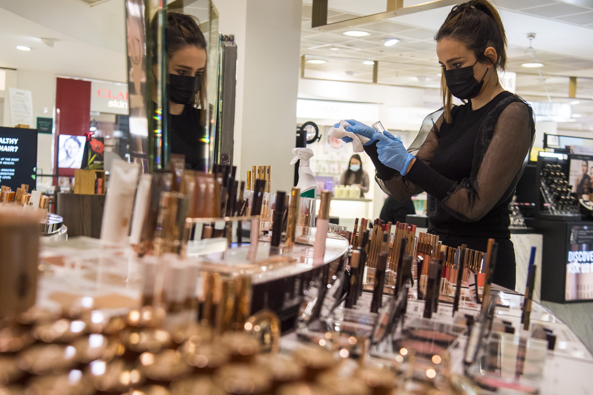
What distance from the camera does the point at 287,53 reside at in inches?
195

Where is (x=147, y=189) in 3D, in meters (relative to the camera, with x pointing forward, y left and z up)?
(1.02, 0.30, 0.02)

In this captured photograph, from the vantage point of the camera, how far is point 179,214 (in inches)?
36.1

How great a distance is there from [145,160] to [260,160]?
141 inches

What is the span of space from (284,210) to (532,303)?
715 millimetres

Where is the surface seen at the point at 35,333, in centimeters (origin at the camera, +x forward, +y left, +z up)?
(57, 30, -16)

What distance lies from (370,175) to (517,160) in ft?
30.0

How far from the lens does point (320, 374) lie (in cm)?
56

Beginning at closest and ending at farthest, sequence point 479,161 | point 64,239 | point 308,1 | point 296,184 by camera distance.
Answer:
point 64,239 < point 479,161 < point 296,184 < point 308,1

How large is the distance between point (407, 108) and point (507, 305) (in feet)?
29.5

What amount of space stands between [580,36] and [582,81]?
135 inches

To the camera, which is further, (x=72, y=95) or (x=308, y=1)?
(x=72, y=95)

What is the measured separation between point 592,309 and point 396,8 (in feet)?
10.3

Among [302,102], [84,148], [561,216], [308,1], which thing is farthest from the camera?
[302,102]

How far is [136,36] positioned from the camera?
1242 millimetres

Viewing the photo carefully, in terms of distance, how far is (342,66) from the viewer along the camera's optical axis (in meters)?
9.75

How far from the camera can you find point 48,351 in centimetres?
54

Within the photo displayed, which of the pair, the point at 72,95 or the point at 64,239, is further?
the point at 72,95

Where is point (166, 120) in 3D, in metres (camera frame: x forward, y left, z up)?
(1.32, 0.34, 0.20)

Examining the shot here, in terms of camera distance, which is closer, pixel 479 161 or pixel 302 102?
pixel 479 161

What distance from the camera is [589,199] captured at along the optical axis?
475 centimetres

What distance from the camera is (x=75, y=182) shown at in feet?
6.53

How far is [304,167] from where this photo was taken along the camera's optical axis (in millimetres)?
2069
